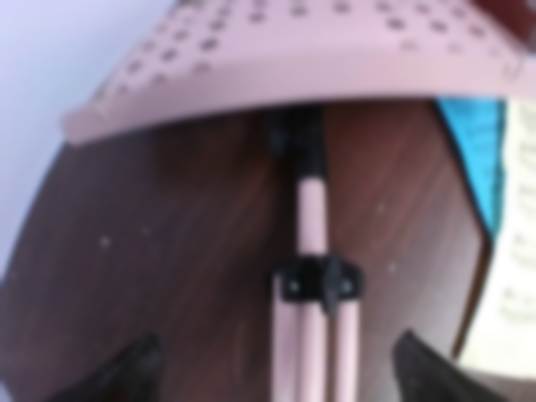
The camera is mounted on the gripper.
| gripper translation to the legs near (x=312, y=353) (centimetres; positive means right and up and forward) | +1.8, -4.4, +3.2 |
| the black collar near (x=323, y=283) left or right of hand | right |
